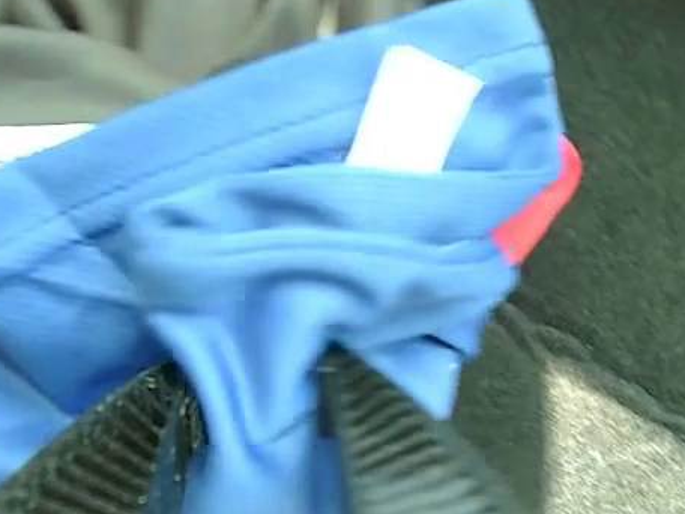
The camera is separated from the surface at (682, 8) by 8.2 in.
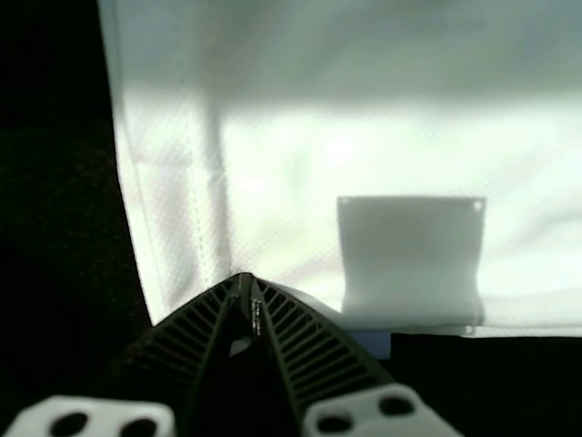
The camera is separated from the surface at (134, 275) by 5.3 in.
